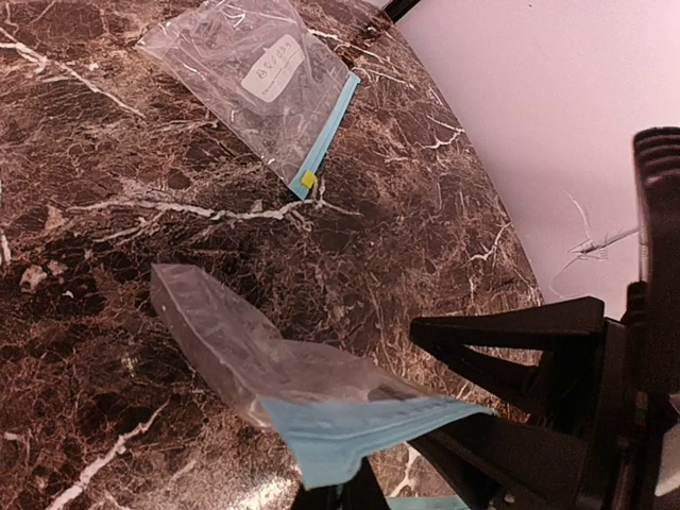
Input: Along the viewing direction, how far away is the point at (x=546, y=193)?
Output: The depth is 55.9 cm.
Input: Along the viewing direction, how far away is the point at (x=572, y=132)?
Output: The depth is 49.8 cm.
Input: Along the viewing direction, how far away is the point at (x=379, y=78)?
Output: The depth is 44.7 cm.
